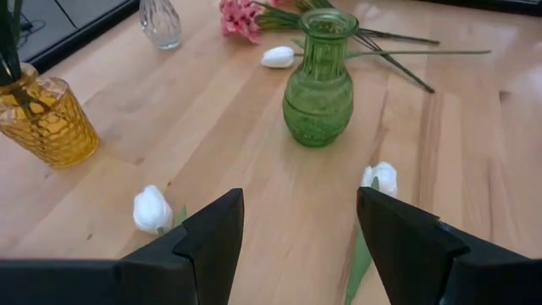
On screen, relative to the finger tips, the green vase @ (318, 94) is higher.
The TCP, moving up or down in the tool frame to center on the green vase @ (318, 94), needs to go 21 millimeters up.
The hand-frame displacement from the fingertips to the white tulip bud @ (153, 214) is 115 millimeters to the left, 75 millimeters down and 109 millimeters forward.
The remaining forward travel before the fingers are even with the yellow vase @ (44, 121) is 160 millimeters.
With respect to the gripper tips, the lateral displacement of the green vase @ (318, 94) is 32 millimeters to the right.
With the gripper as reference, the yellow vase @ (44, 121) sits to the left.
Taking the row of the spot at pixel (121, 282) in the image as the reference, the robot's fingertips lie above it.
